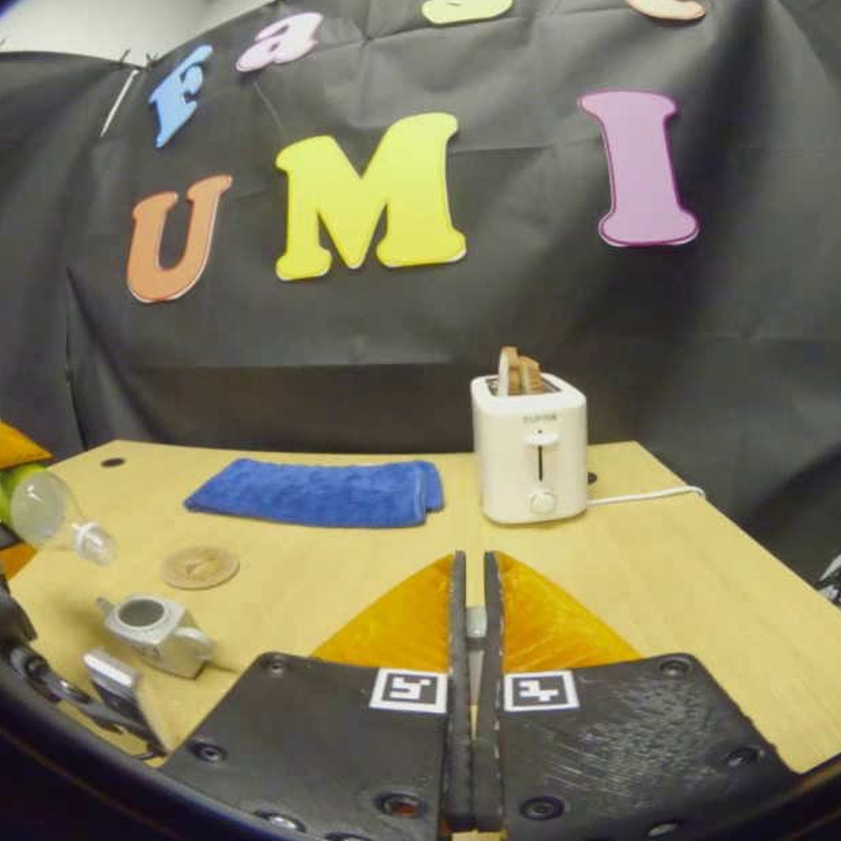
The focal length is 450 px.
After a vertical flip of this frame, where would the round coaster at [203, 565] appear: right or left?
Left
Would the left arm have the shorter reach to the blue towel at [289, 493], if arms stood at the photo's left and right edges?
Yes
After a horizontal flip (left swapped with right), which half of the image would the round coaster at [203, 565] be in, right or left?
Right
Which direction, right or left, would you tug the blue towel at [289, 493] to get it nearer the middle of the image?
Right
